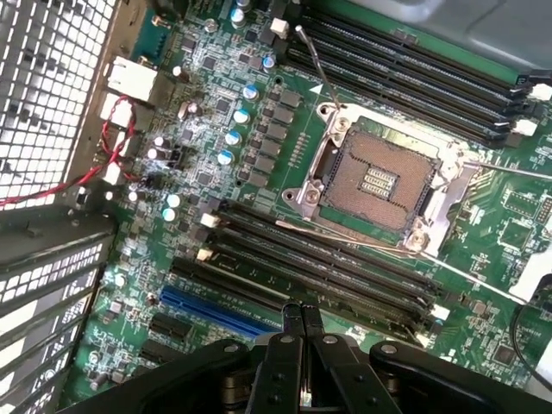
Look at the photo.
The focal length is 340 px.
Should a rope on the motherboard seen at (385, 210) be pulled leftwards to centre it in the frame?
yes
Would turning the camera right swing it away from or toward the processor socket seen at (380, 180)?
toward
